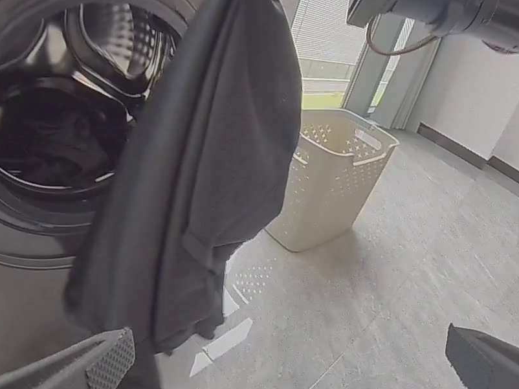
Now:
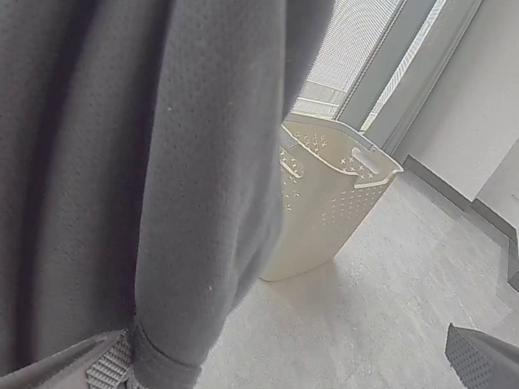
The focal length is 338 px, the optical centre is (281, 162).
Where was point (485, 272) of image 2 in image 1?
[502, 224]
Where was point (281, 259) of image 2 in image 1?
[303, 231]
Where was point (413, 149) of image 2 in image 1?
[425, 117]
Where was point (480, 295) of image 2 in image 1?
[497, 247]
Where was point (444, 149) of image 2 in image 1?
[453, 114]
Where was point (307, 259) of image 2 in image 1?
[326, 229]
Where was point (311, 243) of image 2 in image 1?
[326, 215]
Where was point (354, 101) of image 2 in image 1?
[360, 81]
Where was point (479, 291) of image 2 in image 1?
[495, 243]
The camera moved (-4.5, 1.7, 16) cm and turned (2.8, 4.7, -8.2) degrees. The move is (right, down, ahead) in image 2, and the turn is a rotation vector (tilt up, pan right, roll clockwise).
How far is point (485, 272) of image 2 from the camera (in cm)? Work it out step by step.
In image 1: (502, 224)
Lens distortion: too large to triangulate
Estimated depth ≈ 150.0 cm
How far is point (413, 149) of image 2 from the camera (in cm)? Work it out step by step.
In image 1: (425, 117)
Lens distortion: too large to triangulate
Estimated depth ≈ 218.6 cm
